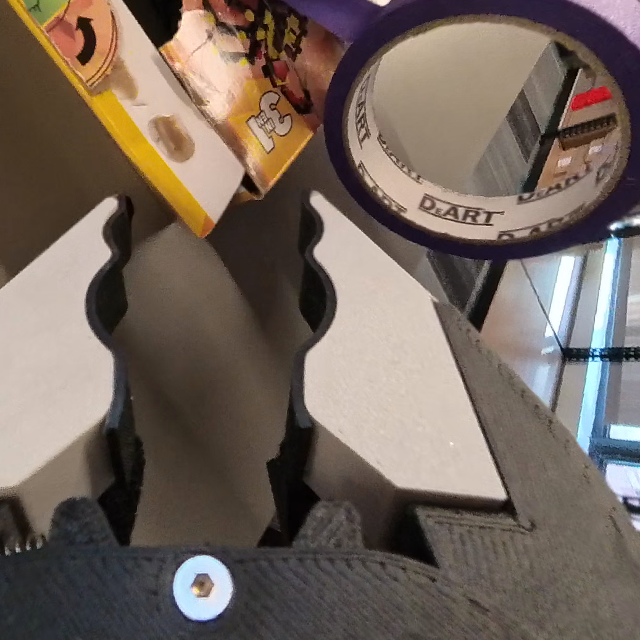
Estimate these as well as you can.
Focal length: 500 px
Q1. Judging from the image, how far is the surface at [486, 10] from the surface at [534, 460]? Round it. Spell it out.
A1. eleven centimetres

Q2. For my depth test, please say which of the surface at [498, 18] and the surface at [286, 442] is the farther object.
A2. the surface at [286, 442]

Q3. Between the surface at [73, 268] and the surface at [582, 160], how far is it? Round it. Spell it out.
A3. three hundred twenty-eight centimetres

